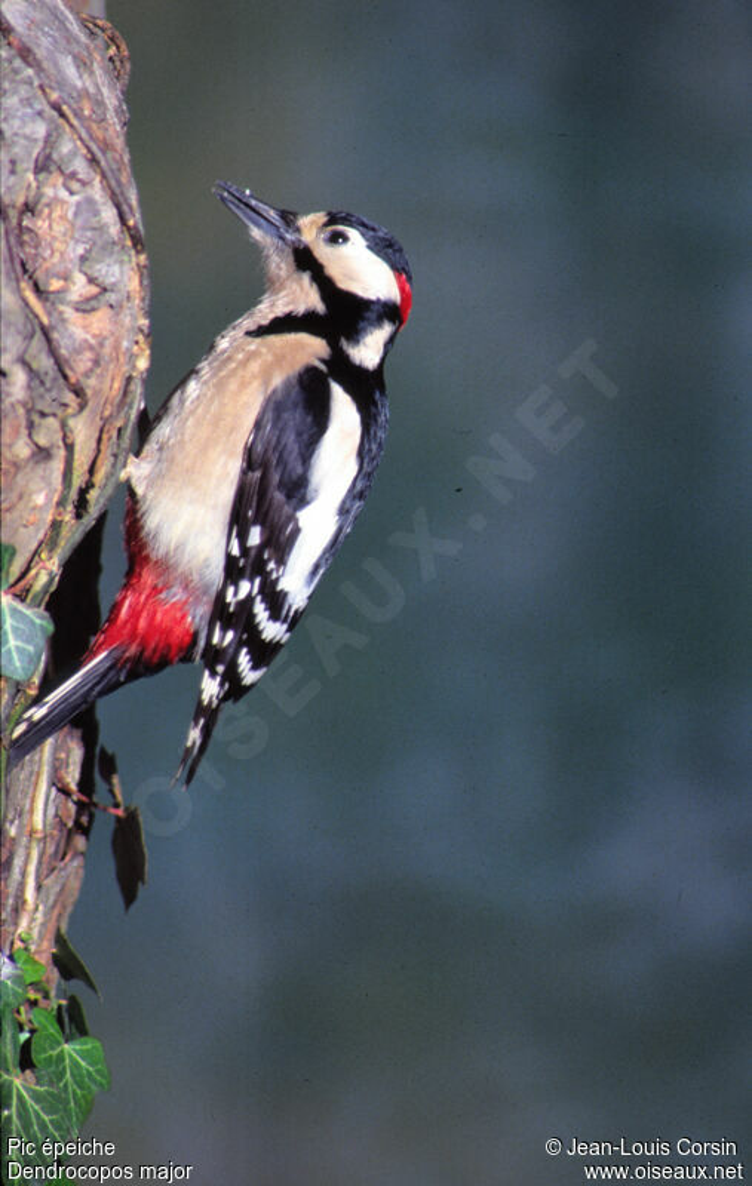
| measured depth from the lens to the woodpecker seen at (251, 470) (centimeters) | 54.5 |
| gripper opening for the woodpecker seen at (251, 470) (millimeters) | 65 |
